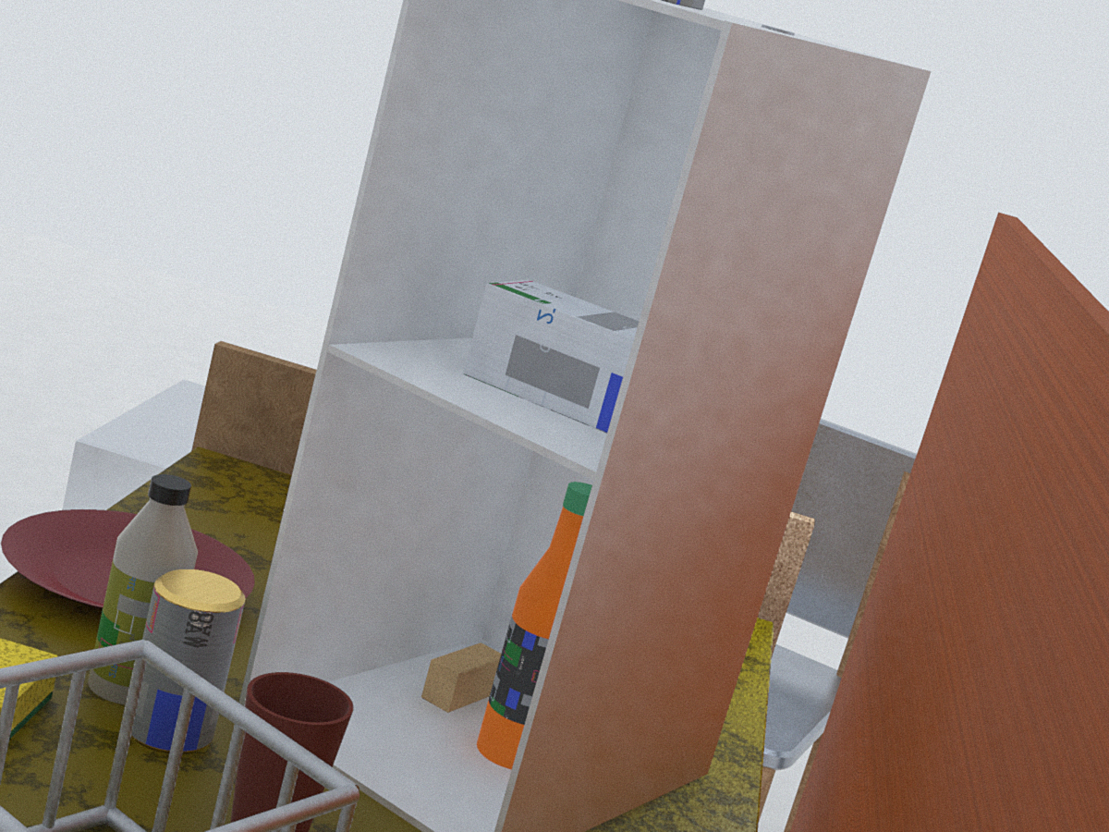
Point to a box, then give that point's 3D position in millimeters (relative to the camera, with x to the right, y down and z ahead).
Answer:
(461, 677), at (-77, 216, 1406)

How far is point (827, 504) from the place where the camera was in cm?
276.3

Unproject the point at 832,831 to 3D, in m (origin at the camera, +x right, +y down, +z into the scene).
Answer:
(0.259, 0.388, 1.587)

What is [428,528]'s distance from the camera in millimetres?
1440

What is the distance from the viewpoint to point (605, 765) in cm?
128.0

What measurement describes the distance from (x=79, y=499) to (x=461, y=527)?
1.50 metres

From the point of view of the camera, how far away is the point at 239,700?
1.33 meters

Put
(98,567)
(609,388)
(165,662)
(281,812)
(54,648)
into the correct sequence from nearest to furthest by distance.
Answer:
(281,812)
(165,662)
(609,388)
(54,648)
(98,567)

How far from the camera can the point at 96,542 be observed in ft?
5.09

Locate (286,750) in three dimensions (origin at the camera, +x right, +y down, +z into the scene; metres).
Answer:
(-0.160, 0.200, 1.017)

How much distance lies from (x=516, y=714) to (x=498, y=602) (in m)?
0.24

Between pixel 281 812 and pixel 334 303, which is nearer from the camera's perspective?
pixel 281 812

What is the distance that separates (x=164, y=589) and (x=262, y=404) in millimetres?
686

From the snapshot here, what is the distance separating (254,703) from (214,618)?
122 mm

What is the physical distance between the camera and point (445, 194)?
129.5cm

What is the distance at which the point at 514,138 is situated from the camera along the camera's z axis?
1.34 meters

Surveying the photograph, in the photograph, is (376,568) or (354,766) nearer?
(354,766)

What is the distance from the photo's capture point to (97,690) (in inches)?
51.04
